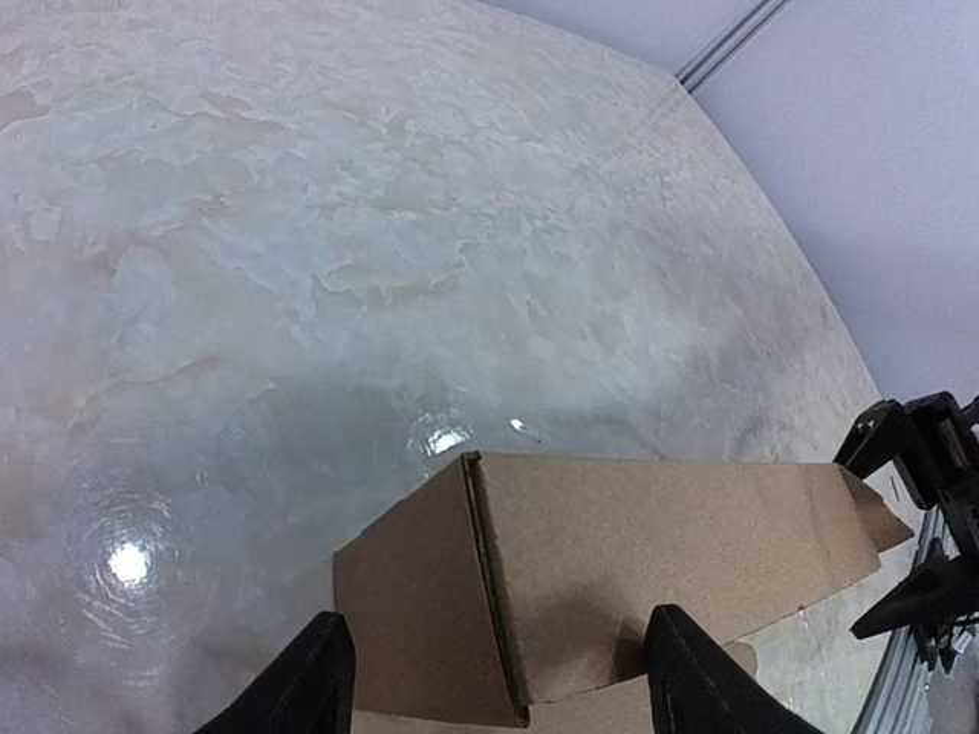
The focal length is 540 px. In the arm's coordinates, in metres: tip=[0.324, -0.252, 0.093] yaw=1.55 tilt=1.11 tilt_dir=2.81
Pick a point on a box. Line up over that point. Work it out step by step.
Box: at (500, 592)
Where the gripper would land: (498, 635)
Gap right in the image: about -0.005 m
Gap up in the image: about 0.007 m
Image right, in the arm's axes = (cos(yaw), sin(yaw)) = (cos(1.55), sin(1.55)) = (0.021, 1.000)
Image up, in the arm's axes = (-sin(yaw), cos(yaw)) = (-1.000, 0.021)
Move = gap right * image right + gap up * image up = -0.005 * (0.021, 1.000) + 0.007 * (-1.000, 0.021) = (-0.007, -0.005) m
Target = tip + move = (0.324, -0.252) + (-0.007, -0.005) = (0.317, -0.257) m
Distance to move = sqrt((-0.007)^2 + (-0.005)^2) = 0.009 m
Lined up before the move (within 0.02 m)? 0.009 < 0.02, so yes
